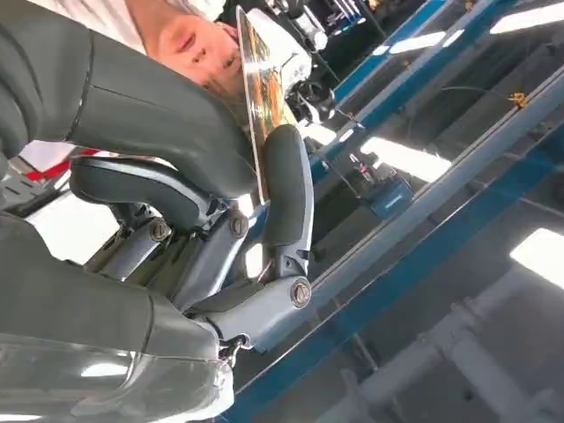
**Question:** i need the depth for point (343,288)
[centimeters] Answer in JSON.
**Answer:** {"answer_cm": 267.9}

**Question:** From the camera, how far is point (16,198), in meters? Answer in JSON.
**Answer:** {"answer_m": 1.278}

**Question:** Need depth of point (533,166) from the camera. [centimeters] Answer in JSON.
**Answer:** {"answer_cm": 222.3}

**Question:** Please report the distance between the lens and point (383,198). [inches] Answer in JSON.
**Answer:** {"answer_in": 92.8}

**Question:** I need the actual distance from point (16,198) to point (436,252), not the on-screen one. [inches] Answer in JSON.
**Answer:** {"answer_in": 84.0}

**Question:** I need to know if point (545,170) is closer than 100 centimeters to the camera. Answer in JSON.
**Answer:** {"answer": false}

